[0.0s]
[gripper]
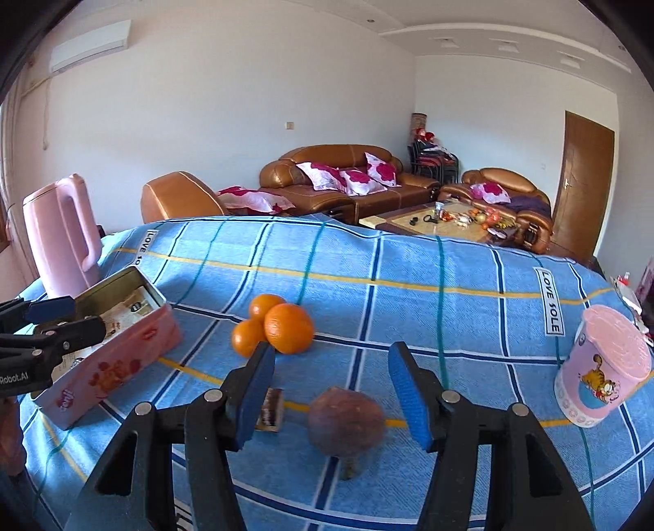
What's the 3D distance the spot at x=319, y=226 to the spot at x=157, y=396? around 10.8 inches
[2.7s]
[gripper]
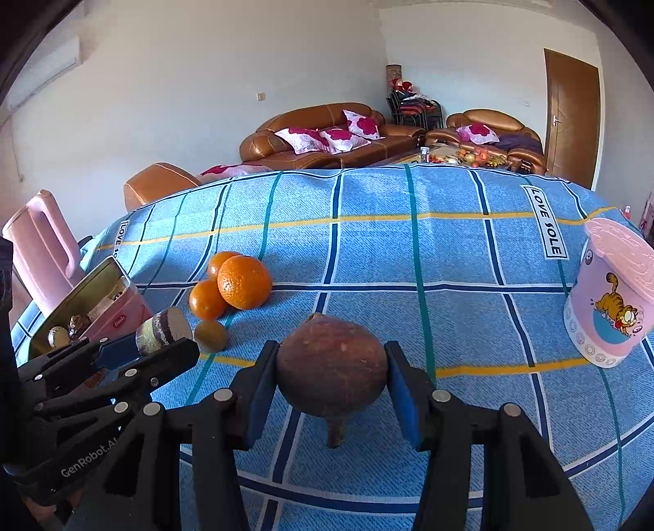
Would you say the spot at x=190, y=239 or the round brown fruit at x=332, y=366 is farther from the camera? the spot at x=190, y=239
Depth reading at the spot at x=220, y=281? around 7.4 inches
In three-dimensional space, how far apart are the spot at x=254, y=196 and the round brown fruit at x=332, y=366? around 9.8 inches
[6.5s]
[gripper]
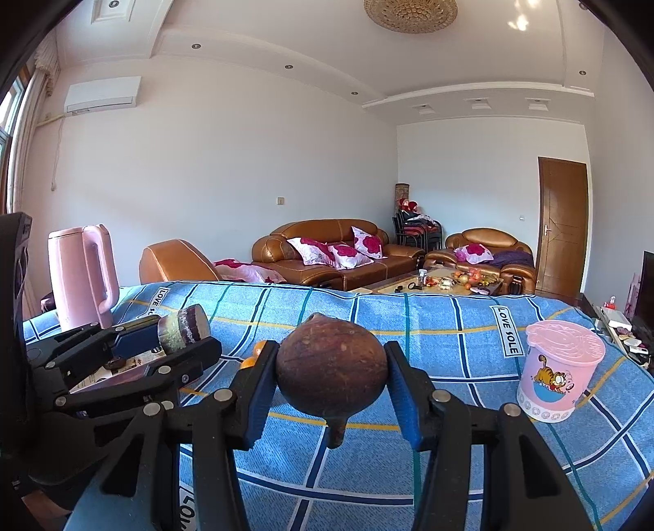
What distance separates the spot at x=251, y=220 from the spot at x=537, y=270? around 160.4 inches
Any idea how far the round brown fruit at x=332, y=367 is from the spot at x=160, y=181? around 97.6 inches
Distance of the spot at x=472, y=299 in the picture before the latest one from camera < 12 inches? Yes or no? yes
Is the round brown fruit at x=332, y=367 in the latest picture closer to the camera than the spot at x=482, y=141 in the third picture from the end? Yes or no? yes
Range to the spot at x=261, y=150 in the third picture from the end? around 87.9 inches
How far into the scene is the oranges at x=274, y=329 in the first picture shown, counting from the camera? around 8.1 inches
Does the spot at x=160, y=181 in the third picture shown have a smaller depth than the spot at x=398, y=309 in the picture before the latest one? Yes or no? no
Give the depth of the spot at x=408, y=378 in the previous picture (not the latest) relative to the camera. around 3.3 inches
